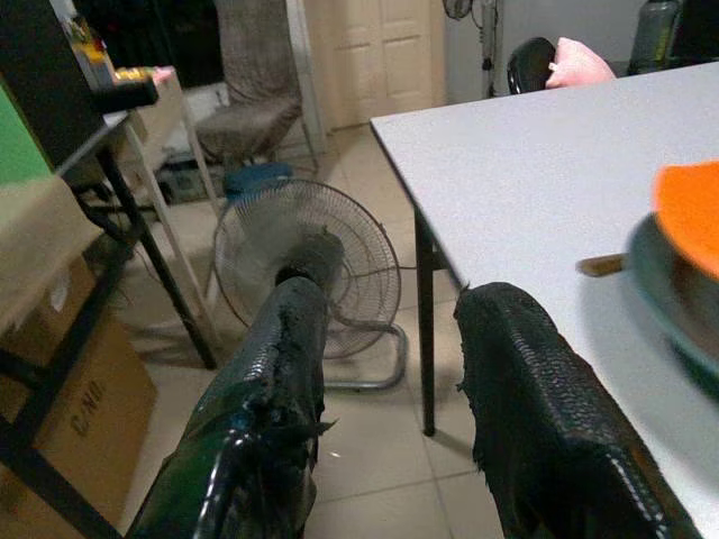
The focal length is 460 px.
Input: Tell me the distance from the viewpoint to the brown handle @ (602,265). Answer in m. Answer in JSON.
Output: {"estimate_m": 0.296}
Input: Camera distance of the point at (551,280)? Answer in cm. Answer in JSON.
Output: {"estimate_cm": 29.8}
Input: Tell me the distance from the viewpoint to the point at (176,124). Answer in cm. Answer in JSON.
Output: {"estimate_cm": 117.8}
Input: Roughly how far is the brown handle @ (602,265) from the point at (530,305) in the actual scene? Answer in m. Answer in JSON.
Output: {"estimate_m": 0.251}
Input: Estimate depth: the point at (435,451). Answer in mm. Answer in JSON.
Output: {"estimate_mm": 897}
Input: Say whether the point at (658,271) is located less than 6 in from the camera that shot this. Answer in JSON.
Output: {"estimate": false}
